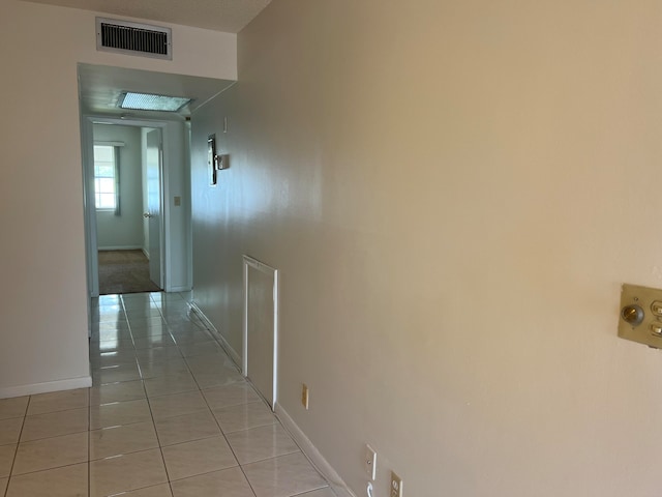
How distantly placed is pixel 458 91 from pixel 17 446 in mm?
2742

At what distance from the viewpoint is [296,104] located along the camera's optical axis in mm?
2434

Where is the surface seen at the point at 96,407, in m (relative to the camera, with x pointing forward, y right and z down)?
(2.97, -1.45, 0.99)

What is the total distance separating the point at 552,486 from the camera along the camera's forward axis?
1090mm

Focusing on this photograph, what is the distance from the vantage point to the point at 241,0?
2.80 metres

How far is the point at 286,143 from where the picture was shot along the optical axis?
8.46 feet

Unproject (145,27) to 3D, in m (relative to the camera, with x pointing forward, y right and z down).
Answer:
(3.18, -1.23, -1.47)

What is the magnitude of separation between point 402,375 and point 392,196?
0.62 meters

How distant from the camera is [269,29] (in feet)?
9.26

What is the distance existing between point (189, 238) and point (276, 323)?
3.69m

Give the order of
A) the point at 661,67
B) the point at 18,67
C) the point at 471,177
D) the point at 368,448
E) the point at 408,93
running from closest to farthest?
the point at 661,67 < the point at 471,177 < the point at 408,93 < the point at 368,448 < the point at 18,67

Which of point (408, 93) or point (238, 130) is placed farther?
point (238, 130)

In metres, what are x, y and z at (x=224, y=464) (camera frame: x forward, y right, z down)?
(2.37, -0.52, 1.07)

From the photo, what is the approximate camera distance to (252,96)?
10.3 ft

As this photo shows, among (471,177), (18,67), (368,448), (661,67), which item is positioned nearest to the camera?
(661,67)

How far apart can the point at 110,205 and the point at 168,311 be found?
5443 millimetres

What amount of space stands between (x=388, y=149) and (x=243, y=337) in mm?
2169

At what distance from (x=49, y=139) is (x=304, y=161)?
1.79 meters

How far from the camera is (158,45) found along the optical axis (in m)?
3.23

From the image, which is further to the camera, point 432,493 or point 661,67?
point 432,493

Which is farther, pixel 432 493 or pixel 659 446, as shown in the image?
pixel 432 493

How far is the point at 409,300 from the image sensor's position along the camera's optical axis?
5.19 feet

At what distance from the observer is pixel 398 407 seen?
1.67 m
